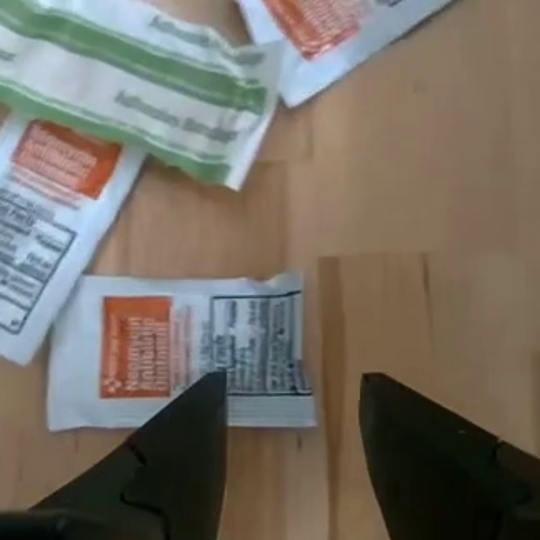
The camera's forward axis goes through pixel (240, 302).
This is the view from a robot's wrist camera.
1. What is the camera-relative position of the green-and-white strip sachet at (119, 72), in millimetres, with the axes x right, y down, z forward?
(-29, -49, 116)
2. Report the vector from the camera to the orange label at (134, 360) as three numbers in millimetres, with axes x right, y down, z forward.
(-25, 13, 113)
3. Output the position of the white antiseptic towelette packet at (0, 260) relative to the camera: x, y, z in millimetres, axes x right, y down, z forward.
(-53, -8, 113)
